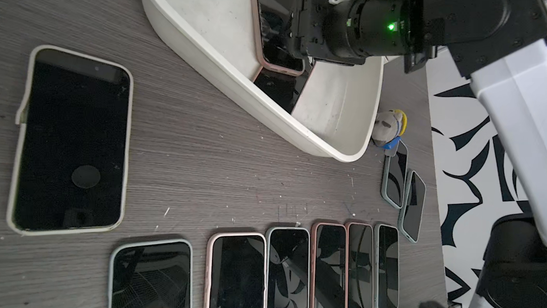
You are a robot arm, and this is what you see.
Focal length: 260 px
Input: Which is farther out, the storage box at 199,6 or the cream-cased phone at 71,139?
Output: The storage box
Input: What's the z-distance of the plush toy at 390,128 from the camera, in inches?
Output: About 19.9 inches
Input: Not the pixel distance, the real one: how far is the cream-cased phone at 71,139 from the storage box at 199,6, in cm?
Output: About 21.4 centimeters
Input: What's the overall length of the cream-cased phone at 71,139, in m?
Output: About 0.157 meters
